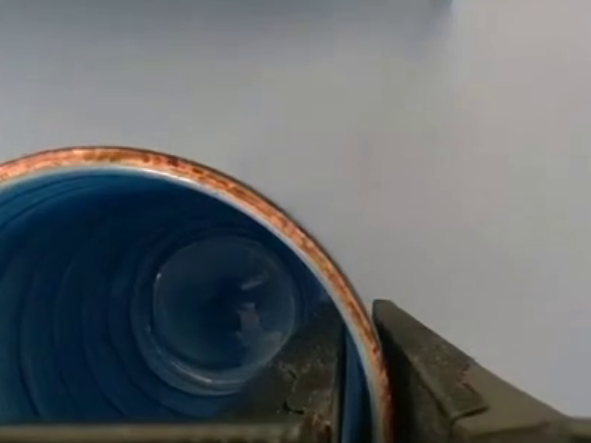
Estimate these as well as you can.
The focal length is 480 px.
[request] Depth to point 590,34, please. Use m. Roughly is fine. Answer in a sentence.
[reply] Point 590,34 sits about 0.22 meters away.
[request] What is the depth value of point 579,96? Use m. Roughly is fine. Tell me briefly.
[reply] Somewhere near 0.21 meters.
[request] Say the depth of point 185,92. Use m. Roughly is fine. Answer in a sentence.
[reply] It's about 0.20 meters away.
[request] Estimate depth: point 477,259. Use m. Roughly is fine. Answer in a sentence.
[reply] The depth is 0.19 meters.
[request] I need to know: is point 126,21 over 0.4 meters from the camera? Reply YES or NO.
[reply] NO
